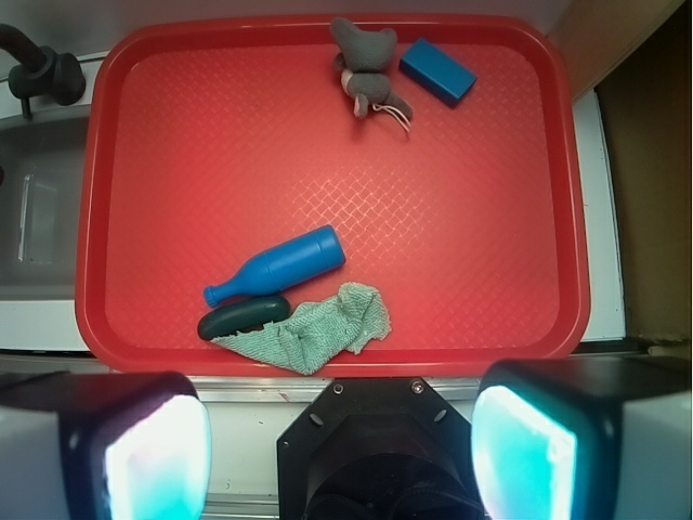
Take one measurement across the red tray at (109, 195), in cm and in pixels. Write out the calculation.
Actual size ≈ 42.0 cm
Edges: (82, 195), (580, 195)
Size in pixels = 580 − 82 = 498 px
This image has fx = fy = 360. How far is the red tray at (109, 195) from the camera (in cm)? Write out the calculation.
Depth = focal length × actual size / size in pixels = 360 × 42.0 / 498 = 30.4 cm
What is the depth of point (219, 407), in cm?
28.9
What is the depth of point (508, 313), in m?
0.29
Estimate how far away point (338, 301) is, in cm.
27.8
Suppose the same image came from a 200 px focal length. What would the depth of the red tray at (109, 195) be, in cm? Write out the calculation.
Depth = focal length × actual size / size in pixels = 200 × 42.0 / 498 = 16.9 cm
